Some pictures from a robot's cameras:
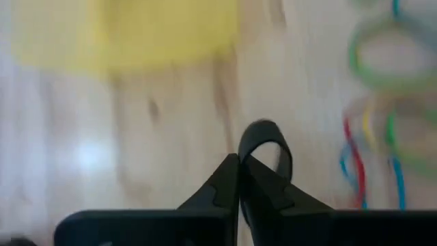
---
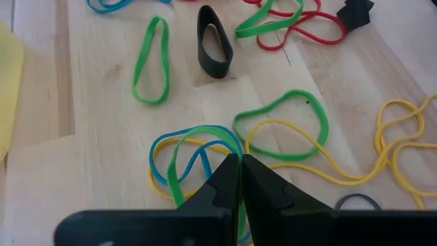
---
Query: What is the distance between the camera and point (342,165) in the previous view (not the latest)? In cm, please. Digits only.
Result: 15.3
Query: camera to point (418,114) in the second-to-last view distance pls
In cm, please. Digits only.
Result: 14.1
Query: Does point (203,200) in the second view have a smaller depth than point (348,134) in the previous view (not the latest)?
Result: yes
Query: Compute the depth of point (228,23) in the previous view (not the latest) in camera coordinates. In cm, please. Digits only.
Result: 19.1
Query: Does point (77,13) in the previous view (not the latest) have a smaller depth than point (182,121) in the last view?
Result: no
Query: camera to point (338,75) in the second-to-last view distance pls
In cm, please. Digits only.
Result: 15.9
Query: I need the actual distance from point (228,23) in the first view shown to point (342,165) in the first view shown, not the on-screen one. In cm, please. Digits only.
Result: 14.4
